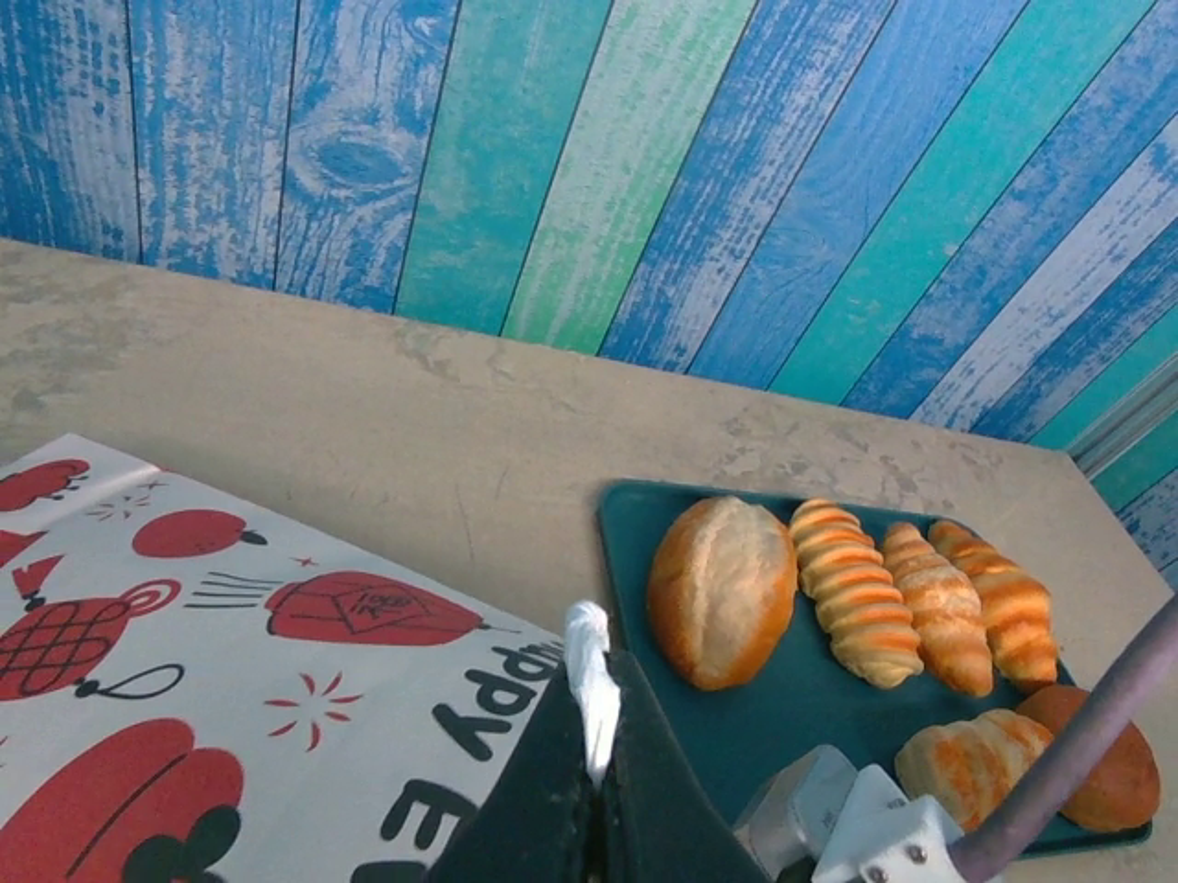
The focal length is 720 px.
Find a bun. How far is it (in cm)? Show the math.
Pixel: (722, 587)
Endpoints: (722, 497), (722, 687)
Size in pixels = 687 - 497 = 190 px
Real size ≈ 12.3 cm
Depth = focal length · real size / size in pixels = 720 · 12.3 / 190 = 46.6 cm
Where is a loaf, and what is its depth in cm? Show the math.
Pixel: (939, 593)
Endpoints: (908, 524), (978, 696)
Size in pixels = √((978 - 908)² + (696 - 524)²) = 186 px
Real size ≈ 13.7 cm
Depth = focal length · real size / size in pixels = 720 · 13.7 / 186 = 53.0 cm
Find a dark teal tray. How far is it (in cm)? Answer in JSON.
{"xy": [739, 734], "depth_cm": 43.0}
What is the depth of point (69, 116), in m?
0.47
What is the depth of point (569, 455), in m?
0.55
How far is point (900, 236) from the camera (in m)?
0.64
